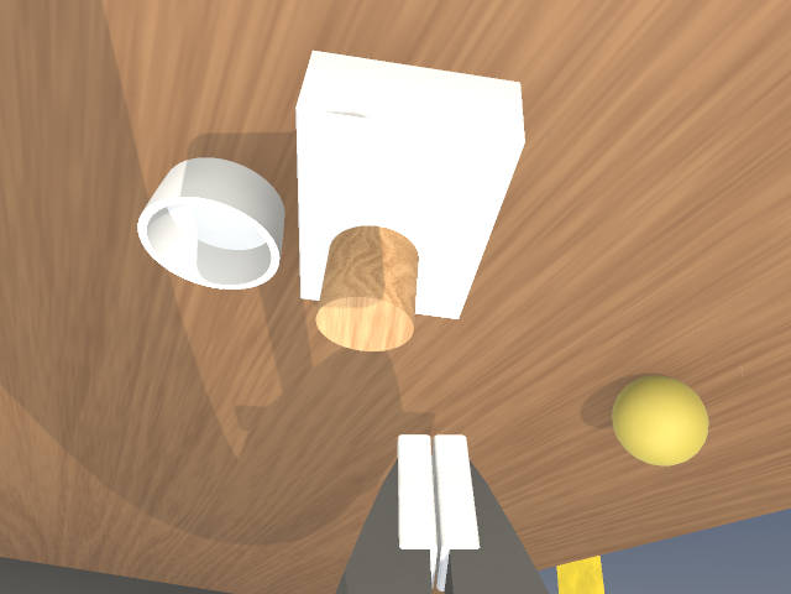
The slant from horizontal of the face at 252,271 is 85 degrees.
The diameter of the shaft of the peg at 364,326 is 2.8 centimetres.
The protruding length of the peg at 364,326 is 2.5 centimetres.
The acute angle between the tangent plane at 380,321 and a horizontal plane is 0 degrees.
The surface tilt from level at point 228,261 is 84 degrees.
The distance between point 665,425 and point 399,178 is 16.8 centimetres.
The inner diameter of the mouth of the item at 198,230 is 4.0 centimetres.
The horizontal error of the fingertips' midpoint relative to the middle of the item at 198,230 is 7.5 centimetres.
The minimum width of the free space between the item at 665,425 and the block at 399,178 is 10.4 centimetres.
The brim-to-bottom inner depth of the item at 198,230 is 1.5 centimetres.
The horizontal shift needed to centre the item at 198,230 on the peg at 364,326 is 5.5 centimetres.
